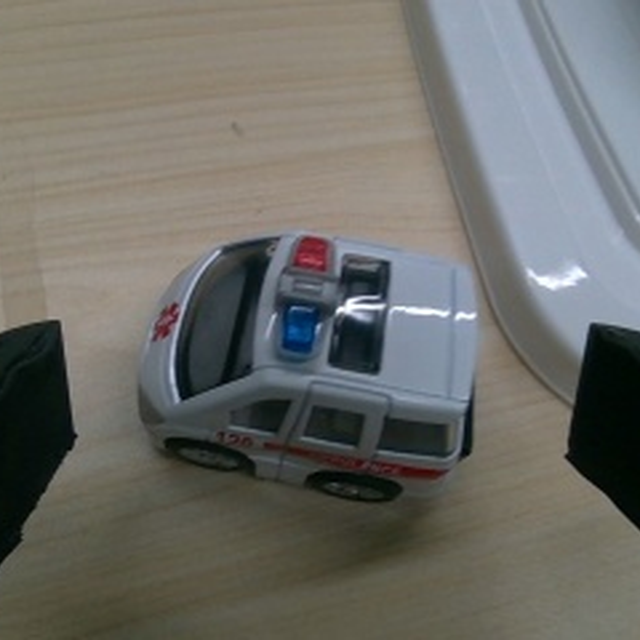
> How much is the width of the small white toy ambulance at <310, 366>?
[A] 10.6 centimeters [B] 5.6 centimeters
B
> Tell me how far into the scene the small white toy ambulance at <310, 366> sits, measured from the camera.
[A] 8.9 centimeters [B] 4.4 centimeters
A
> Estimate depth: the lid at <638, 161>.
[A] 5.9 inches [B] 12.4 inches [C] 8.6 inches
A
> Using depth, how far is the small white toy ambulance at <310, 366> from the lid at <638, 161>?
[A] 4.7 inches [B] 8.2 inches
A
